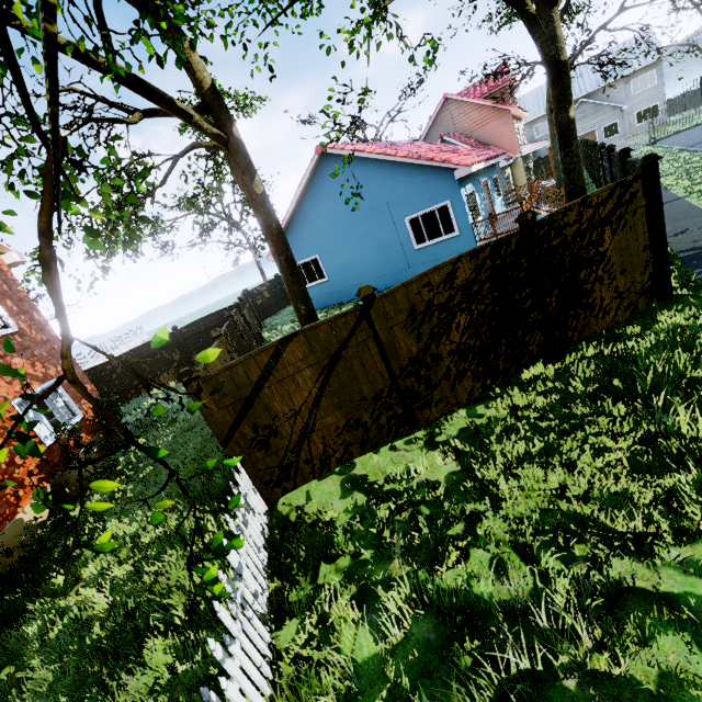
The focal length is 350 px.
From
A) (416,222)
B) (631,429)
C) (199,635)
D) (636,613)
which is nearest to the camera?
(636,613)

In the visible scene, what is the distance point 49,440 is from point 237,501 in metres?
9.83

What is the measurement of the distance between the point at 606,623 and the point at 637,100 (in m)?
51.7

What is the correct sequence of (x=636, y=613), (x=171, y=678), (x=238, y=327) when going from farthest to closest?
1. (x=238, y=327)
2. (x=171, y=678)
3. (x=636, y=613)

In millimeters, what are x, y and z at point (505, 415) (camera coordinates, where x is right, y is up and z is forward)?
(2530, -1053, 5762)

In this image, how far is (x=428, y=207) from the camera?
14.5 m

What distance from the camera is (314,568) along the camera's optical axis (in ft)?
13.9

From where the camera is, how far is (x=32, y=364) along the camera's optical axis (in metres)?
9.94

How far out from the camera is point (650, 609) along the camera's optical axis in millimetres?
2686

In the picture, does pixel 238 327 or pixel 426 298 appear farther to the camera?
pixel 238 327

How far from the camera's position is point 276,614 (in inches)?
149

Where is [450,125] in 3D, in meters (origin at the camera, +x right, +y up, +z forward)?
(7.91, 17.96, 27.97)

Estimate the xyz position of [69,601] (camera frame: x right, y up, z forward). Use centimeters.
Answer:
(-431, -384, 538)

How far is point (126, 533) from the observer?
251 inches

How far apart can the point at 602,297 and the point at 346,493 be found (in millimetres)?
5631

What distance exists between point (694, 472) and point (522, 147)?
30.0 metres

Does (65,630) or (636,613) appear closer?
(636,613)

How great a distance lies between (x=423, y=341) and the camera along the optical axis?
18.7 ft

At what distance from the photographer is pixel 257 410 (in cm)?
532

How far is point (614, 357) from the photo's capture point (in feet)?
18.2

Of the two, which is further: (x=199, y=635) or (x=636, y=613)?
(x=199, y=635)

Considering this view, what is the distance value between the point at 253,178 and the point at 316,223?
10.1 meters

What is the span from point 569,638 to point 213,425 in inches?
178
